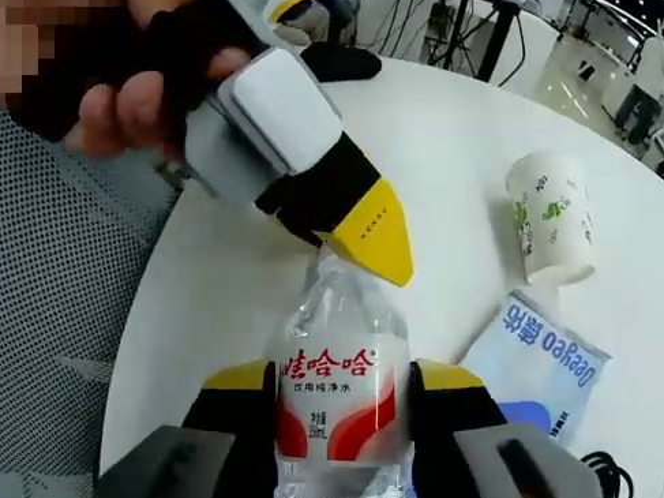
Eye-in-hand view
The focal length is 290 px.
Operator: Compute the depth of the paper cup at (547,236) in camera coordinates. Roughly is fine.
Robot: Around 14 centimeters.
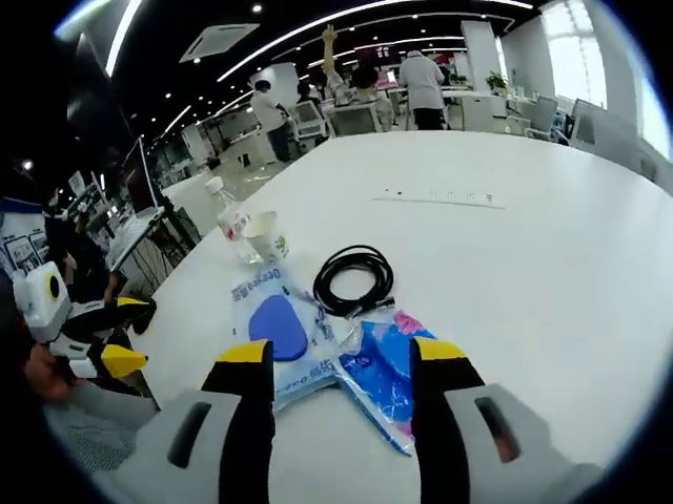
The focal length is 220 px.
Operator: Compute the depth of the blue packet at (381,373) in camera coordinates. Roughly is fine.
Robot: Around 19 centimeters.
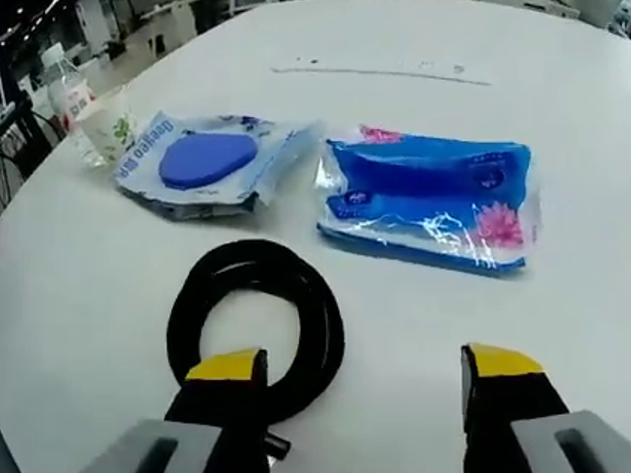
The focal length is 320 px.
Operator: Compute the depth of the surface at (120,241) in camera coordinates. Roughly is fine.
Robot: Around 24 centimeters.
